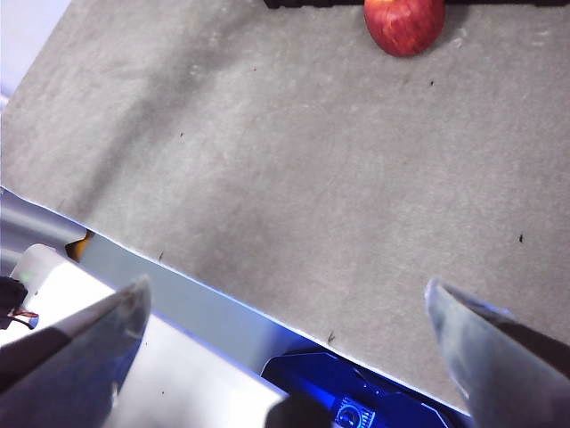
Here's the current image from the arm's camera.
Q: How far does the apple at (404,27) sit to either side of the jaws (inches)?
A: Best guess: 3.8 in right.
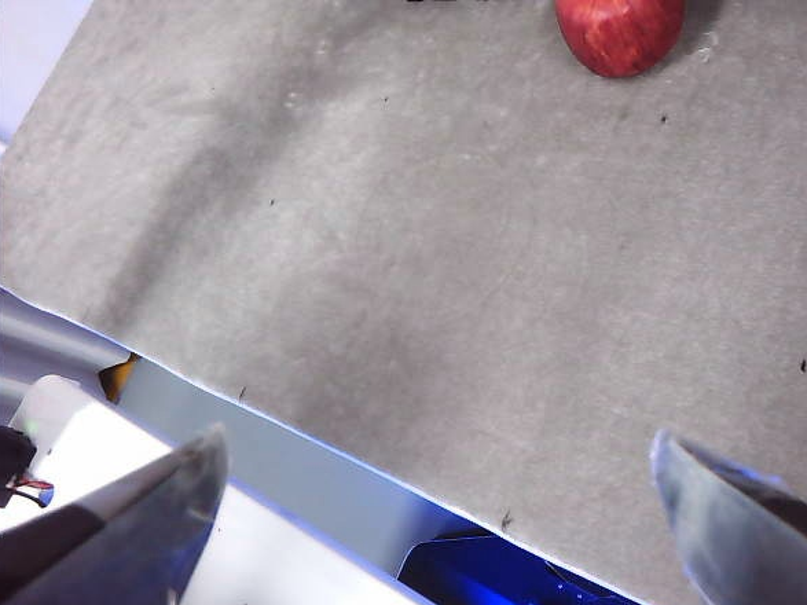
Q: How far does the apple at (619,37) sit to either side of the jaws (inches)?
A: Best guess: 3.8 in right.
